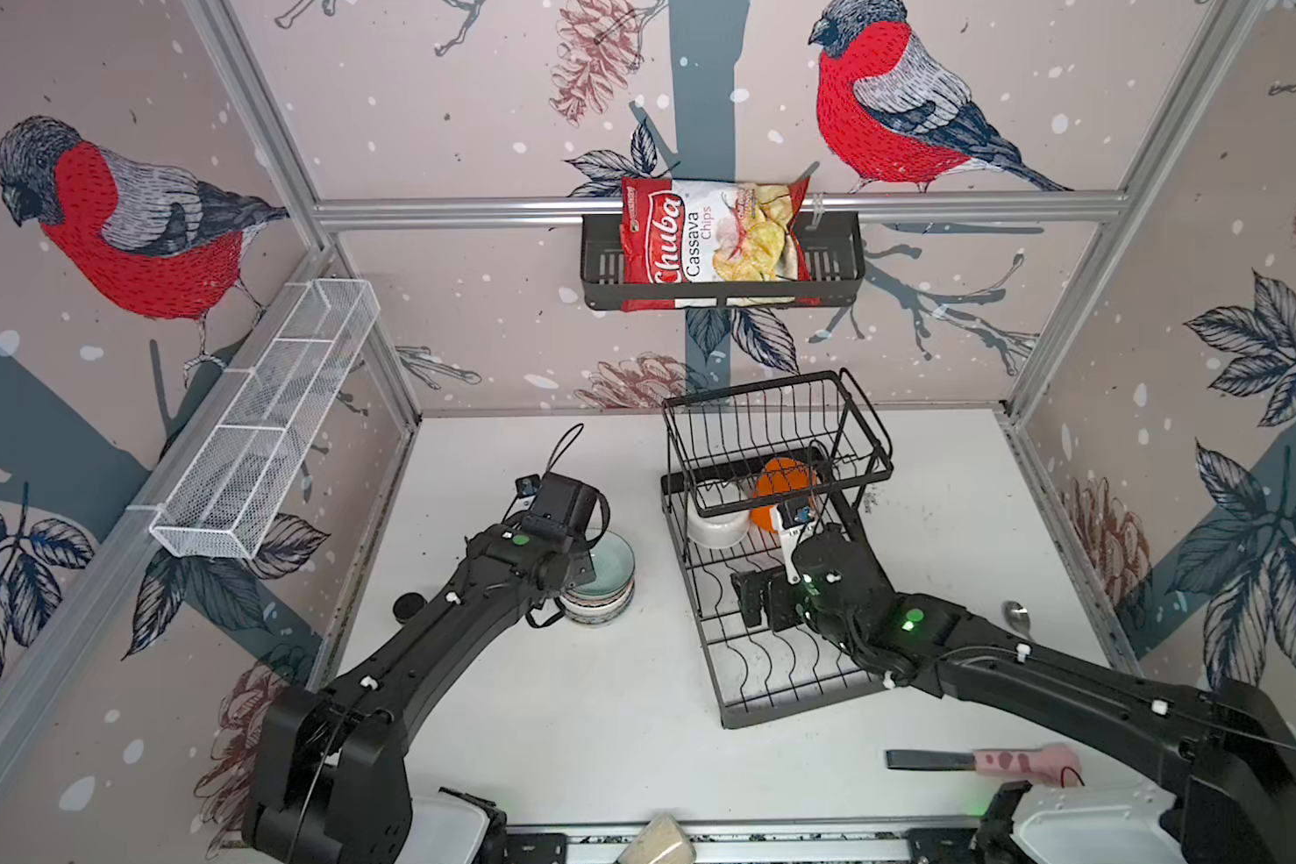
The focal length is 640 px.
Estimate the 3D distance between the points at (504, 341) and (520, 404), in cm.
14.6
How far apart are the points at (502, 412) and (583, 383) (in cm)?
18.1
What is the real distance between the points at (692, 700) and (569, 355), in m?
0.651
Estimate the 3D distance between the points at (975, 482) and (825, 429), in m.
0.363
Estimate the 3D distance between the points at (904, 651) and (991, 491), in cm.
63.8
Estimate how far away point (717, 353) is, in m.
1.189
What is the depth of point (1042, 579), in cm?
100.4
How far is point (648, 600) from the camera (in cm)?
97.2
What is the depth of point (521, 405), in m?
1.264
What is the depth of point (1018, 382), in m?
1.223
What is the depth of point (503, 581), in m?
0.565
